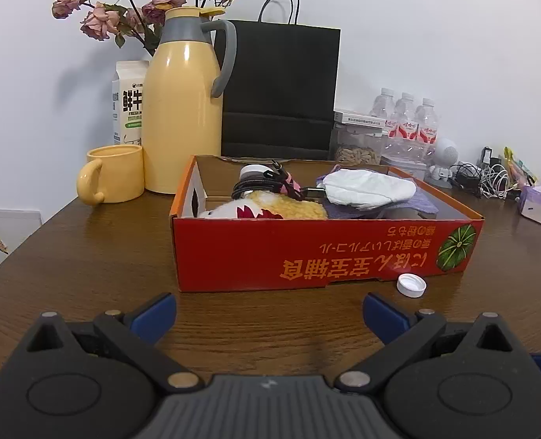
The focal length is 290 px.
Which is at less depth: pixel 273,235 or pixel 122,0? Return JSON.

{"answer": "pixel 273,235"}

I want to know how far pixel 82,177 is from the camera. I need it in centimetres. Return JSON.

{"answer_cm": 34.5}

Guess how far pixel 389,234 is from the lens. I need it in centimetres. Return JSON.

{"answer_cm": 24.8}

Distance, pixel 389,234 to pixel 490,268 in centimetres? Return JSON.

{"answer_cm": 20.8}

